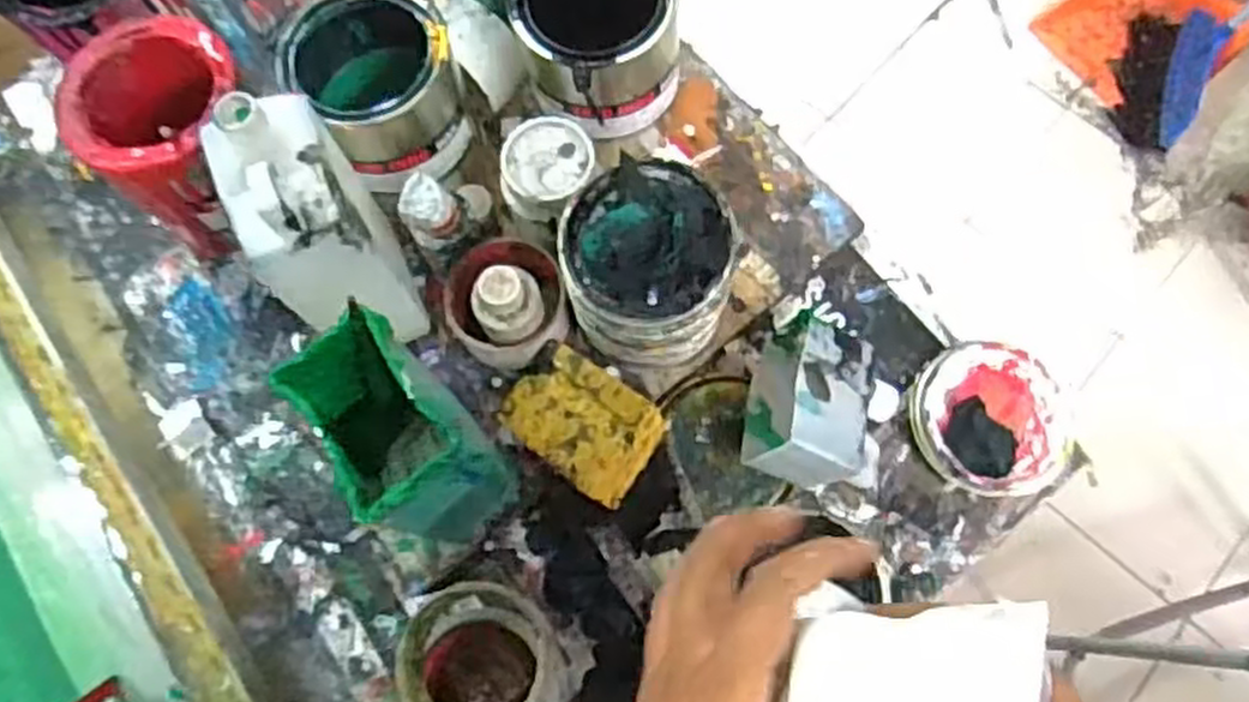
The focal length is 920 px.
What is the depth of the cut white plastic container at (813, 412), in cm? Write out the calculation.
Opposite edges: (805, 311), (805, 490)
True size ≈ 11.8 cm
Size in pixels = 490 − 311 = 179 px
Depth = focal length × true size ÷ size in pixels = 920 × 11.8 ÷ 179 = 60.6 cm
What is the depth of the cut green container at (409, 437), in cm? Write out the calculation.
Opposite edges: (307, 344), (478, 537)
True size ≈ 15.3 cm
Size in pixels = √((478 − 307)² + (537 − 344)²) = 258 px
Depth = focal length × true size ÷ size in pixels = 920 × 15.3 ÷ 258 = 54.6 cm
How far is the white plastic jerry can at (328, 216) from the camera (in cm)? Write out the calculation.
Opposite edges: (262, 97), (407, 343)
True size ≈ 17.8 cm
Size in pixels = √((407 − 262)² + (343 − 97)²) = 286 px
Depth = focal length × true size ÷ size in pixels = 920 × 17.8 ÷ 286 = 57.3 cm
